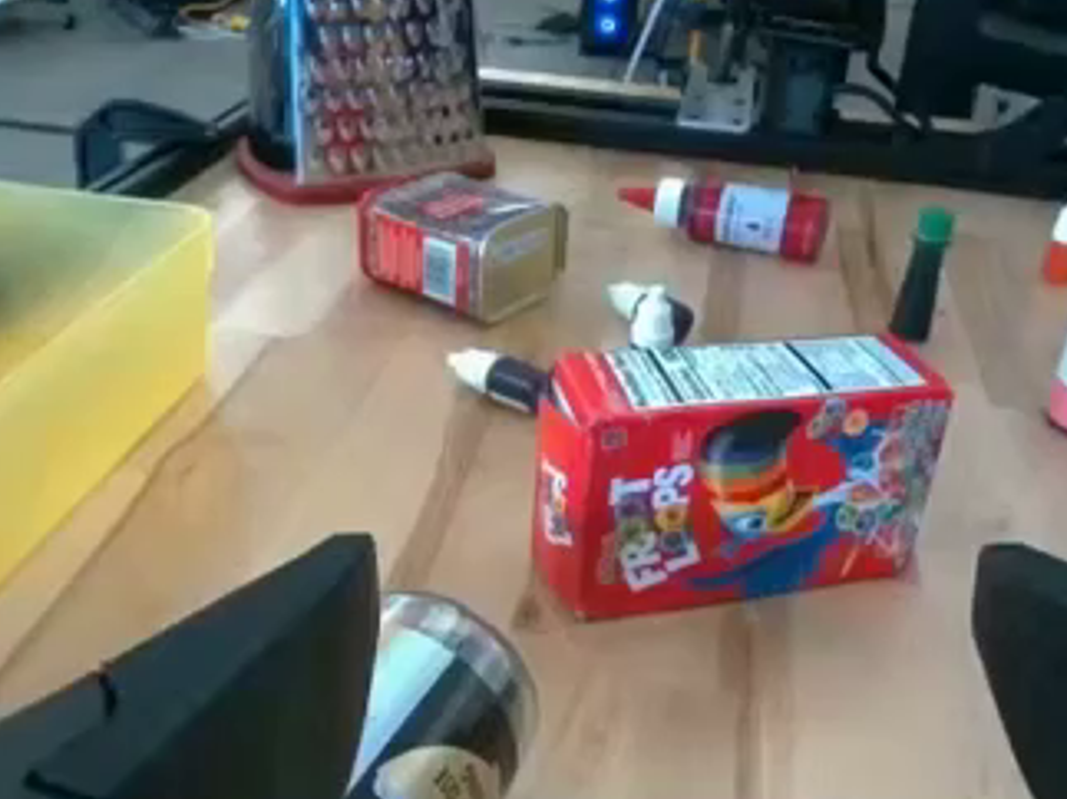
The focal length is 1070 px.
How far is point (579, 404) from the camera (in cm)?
28.6
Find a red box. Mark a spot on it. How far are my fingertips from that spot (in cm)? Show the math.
Where the fingertips would meet: pixel (682, 586), depth: about 11.0 cm
Red box: pixel (741, 457), depth: about 29.7 cm
Forward = object depth - fingertip depth = 29.7 - 11.0 = 18.7 cm
Right of the fingertips: about 3.4 cm
Down from the fingertips: about -0.3 cm
Distance = sqrt(forward^2 + right^2 + down^2) = sqrt(18.7^2 + 3.4^2 + (-0.3)^2) = 19.0 cm
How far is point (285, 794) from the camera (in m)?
0.083
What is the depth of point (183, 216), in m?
0.392
